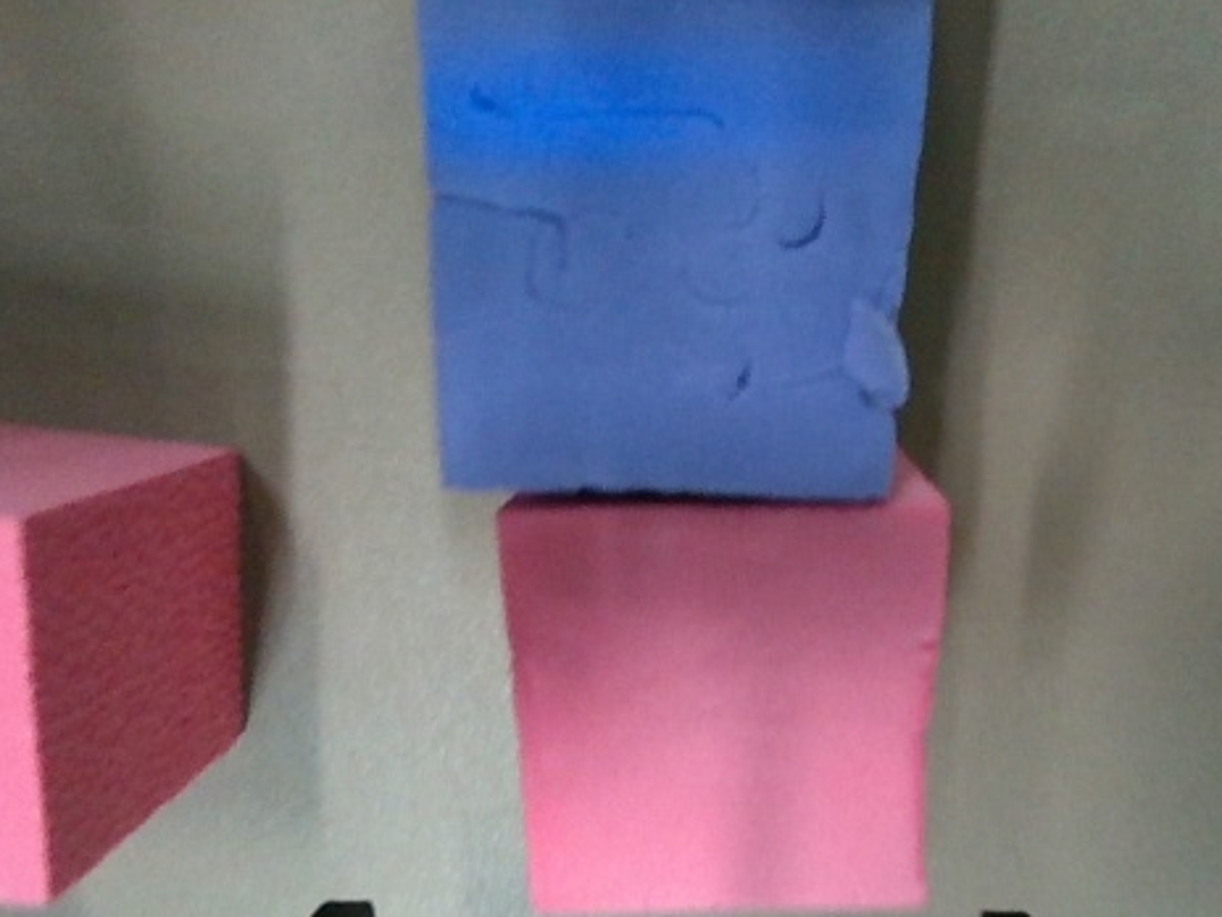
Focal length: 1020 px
check: width of the pink block at <725, 660> < 4 centimetres? (Y/N) Answer: N
